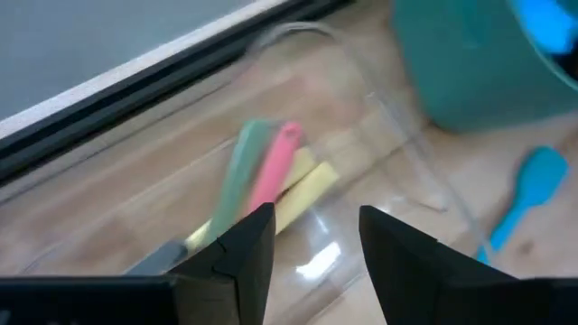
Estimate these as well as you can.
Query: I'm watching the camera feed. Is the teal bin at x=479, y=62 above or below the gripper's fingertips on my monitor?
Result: above
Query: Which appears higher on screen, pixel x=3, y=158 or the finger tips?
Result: pixel x=3, y=158
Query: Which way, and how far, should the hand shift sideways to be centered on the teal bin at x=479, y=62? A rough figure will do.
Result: 0.11 m right
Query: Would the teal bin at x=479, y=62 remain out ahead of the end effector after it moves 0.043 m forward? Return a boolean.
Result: true
